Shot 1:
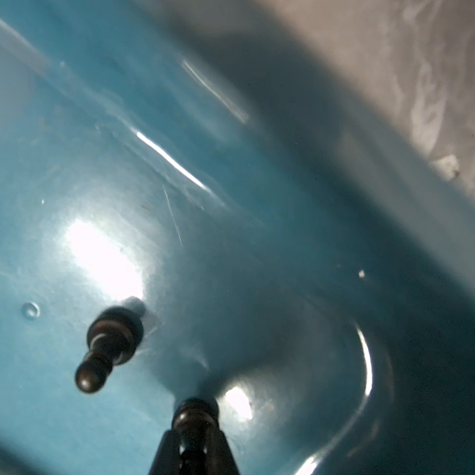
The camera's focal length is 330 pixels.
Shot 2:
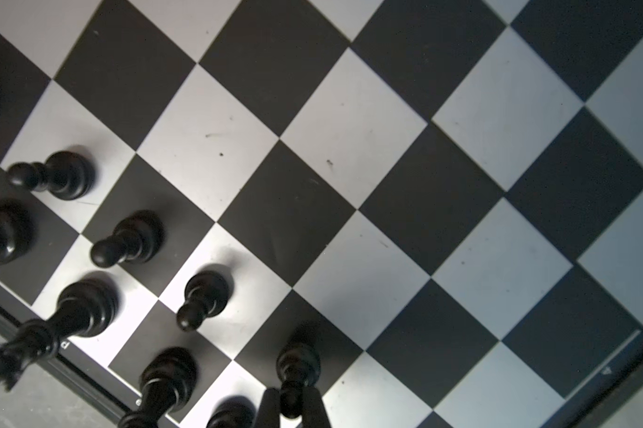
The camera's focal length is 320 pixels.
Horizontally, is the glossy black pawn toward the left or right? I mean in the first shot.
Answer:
left
